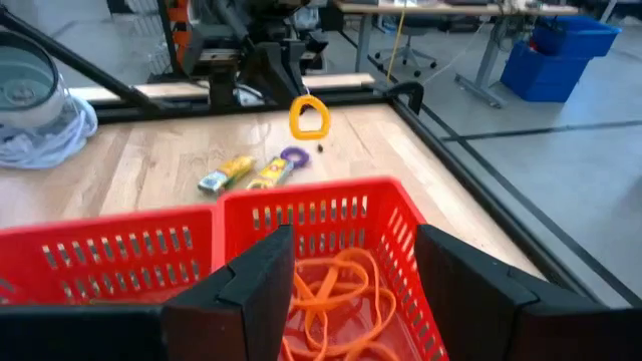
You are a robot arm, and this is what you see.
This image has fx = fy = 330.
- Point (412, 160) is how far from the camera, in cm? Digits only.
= 57.0
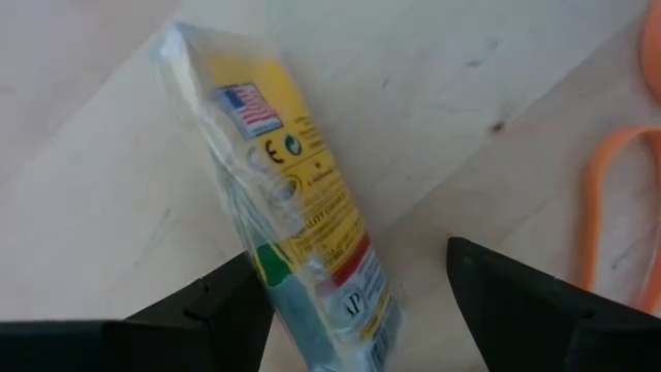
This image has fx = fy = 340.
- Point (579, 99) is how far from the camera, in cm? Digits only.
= 9.8
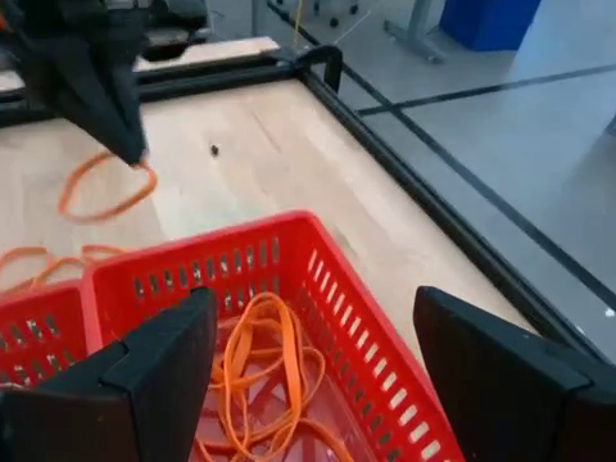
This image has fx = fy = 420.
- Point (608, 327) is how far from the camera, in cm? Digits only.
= 152.3
